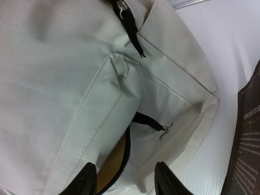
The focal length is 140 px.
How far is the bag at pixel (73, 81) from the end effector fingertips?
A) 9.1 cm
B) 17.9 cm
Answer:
A)
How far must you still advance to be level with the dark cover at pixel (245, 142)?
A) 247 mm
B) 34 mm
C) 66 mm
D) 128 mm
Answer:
B)
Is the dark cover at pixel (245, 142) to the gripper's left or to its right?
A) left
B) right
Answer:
B)
